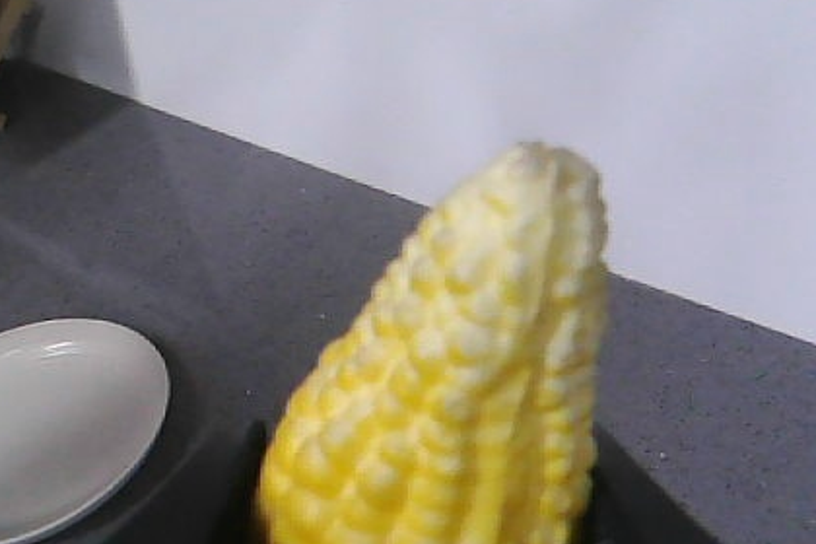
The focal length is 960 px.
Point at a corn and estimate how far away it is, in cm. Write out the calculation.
Pixel: (424, 486)
Opposite edges: (277, 432), (587, 472)
Size in pixels = √((587 − 277)² + (472 − 432)²) = 313 px
True size ≈ 3.3 cm
Depth = focal length × true size ÷ size in pixels = 960 × 3.3 ÷ 313 = 10.1 cm
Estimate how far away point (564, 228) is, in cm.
9.5
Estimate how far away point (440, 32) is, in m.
0.758
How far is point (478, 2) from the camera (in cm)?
72.4
